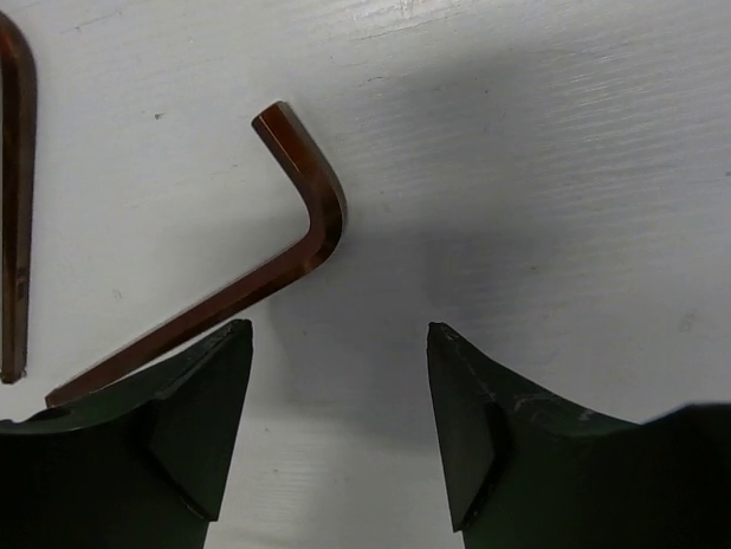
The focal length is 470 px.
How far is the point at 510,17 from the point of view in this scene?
113mm

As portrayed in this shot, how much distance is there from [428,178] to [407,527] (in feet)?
0.530

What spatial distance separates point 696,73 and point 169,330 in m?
0.182

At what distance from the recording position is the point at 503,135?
0.126 meters

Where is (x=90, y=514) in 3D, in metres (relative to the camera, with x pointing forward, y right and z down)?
(0.063, -0.038, 0.033)

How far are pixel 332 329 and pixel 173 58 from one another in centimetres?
9.9

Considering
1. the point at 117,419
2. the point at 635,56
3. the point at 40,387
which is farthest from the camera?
the point at 40,387

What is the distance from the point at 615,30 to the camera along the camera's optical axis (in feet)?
0.362

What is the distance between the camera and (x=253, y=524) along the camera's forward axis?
234mm

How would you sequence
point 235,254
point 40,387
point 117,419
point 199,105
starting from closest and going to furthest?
point 117,419 → point 199,105 → point 235,254 → point 40,387

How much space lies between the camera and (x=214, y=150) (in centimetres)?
14.3

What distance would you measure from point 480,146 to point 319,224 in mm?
51

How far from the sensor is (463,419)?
9.9 cm

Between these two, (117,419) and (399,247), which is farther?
(399,247)

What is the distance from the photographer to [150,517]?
77mm

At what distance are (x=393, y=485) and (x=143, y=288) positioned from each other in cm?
13.1

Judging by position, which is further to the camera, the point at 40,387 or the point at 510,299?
the point at 40,387

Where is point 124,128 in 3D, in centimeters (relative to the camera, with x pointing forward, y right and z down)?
(14.5, -7.7, -4.6)

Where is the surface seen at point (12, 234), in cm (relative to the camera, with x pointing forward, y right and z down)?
(16.8, -13.1, -1.5)

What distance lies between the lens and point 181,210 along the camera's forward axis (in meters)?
0.155

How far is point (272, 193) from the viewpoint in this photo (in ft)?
0.479

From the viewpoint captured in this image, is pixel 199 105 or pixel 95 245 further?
pixel 95 245

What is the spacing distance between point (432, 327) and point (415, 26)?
83mm
